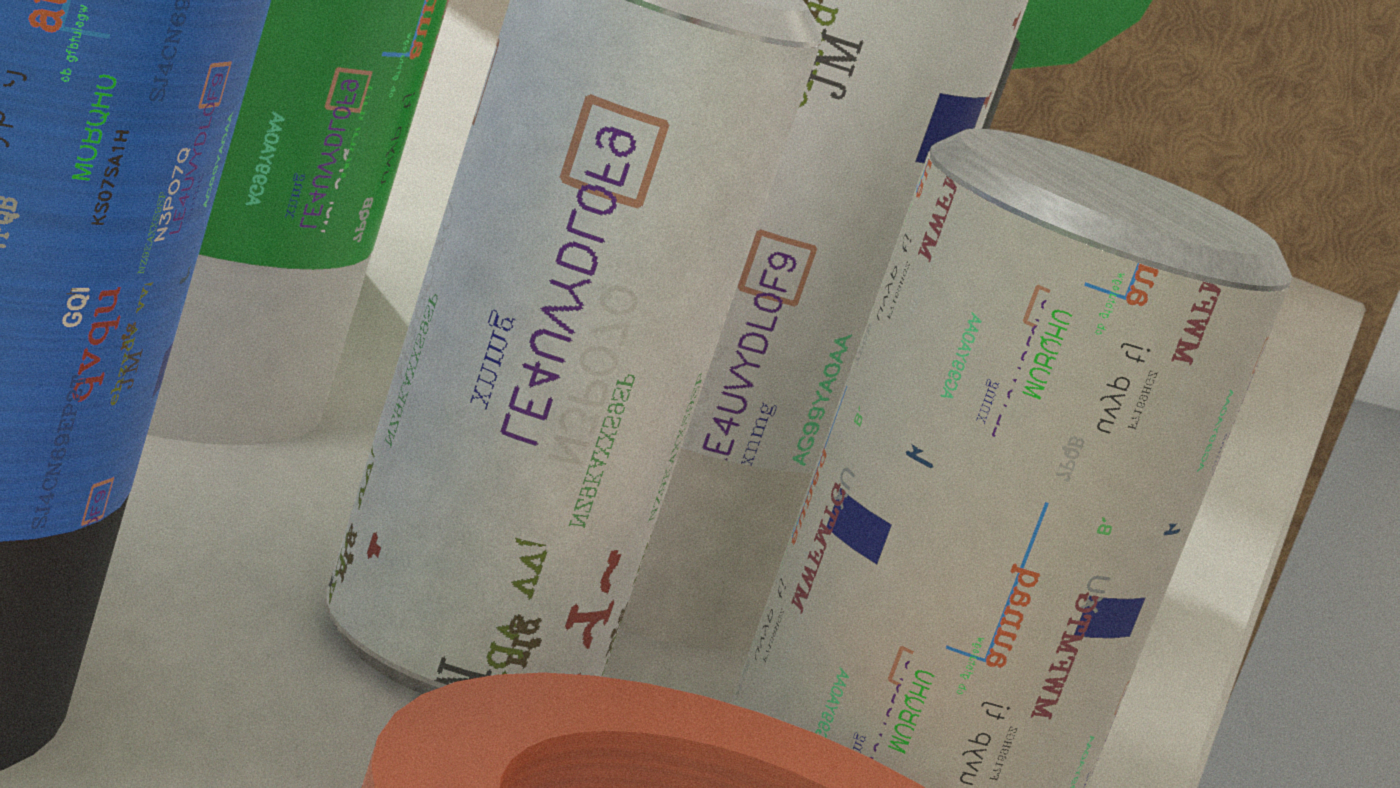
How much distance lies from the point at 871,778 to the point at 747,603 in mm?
102

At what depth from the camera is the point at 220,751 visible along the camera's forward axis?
44.1cm

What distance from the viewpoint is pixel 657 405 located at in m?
0.475

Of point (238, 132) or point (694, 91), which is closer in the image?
point (694, 91)

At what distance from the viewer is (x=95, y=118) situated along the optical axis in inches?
14.59

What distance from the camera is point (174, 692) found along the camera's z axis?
0.456 metres

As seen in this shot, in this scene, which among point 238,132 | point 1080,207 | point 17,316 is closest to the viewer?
point 17,316

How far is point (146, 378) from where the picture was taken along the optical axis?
0.405 meters

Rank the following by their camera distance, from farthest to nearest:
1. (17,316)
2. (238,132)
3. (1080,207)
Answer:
(238,132)
(1080,207)
(17,316)

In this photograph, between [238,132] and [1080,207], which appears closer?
[1080,207]

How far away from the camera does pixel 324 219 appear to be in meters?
0.564

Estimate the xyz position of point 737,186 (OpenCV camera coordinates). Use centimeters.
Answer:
(0.6, -3.5, 46.5)

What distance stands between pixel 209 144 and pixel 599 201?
0.271 ft

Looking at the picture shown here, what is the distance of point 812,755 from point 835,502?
4.7 centimetres

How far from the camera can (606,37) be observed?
45.0 cm

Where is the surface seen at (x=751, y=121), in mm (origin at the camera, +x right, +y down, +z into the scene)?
(9, -46, 460)

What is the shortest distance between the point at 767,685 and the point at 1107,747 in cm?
11.5

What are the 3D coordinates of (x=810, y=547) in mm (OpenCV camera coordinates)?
(19, 27, 481)

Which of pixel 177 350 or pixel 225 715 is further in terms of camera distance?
pixel 177 350

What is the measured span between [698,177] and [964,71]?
0.288 feet

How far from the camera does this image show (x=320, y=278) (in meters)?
0.571

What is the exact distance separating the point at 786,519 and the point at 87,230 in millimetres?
204

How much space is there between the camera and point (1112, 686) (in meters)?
0.479
